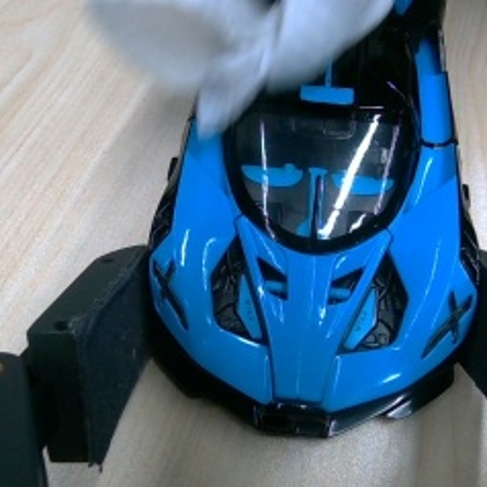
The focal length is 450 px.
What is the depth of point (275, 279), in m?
0.078
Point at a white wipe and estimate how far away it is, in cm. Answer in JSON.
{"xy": [222, 48], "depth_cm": 8.7}
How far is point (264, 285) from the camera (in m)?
0.078
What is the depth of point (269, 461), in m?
0.092
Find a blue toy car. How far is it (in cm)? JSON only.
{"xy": [316, 262], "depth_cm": 7.9}
